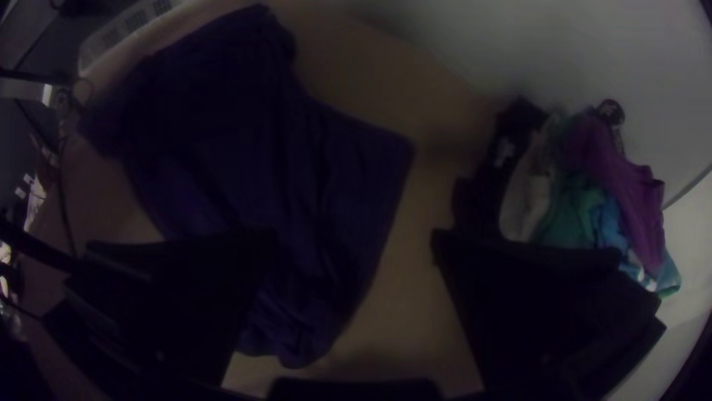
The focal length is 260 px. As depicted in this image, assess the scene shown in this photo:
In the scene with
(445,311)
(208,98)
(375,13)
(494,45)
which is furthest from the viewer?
(375,13)

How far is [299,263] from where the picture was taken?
23.1cm

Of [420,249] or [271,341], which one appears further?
[420,249]

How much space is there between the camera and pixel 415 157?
36.0 cm

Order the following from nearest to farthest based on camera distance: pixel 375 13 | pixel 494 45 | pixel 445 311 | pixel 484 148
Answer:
pixel 445 311, pixel 484 148, pixel 494 45, pixel 375 13

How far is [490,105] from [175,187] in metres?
0.56

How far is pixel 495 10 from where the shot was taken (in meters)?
0.42

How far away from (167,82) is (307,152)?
0.986 ft

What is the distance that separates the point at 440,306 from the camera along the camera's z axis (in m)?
0.26

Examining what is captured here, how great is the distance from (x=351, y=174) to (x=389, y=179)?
0.165 feet

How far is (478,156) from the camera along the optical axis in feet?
1.24

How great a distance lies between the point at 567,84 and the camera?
405mm

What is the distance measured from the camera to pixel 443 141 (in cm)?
38.3

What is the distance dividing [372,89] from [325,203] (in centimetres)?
23.1

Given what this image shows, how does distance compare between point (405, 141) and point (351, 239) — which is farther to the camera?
point (405, 141)

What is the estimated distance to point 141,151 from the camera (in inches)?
11.16

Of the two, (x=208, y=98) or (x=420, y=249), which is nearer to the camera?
(x=420, y=249)

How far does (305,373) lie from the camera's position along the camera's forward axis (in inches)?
7.94

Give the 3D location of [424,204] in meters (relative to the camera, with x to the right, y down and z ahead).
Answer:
(0.089, 0.045, 0.324)

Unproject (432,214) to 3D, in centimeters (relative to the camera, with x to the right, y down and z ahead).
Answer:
(9.7, 5.7, 31.8)

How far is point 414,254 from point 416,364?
0.14 m

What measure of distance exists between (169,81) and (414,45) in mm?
604

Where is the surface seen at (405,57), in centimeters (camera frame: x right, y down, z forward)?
(10.1, -23.4, 48.7)
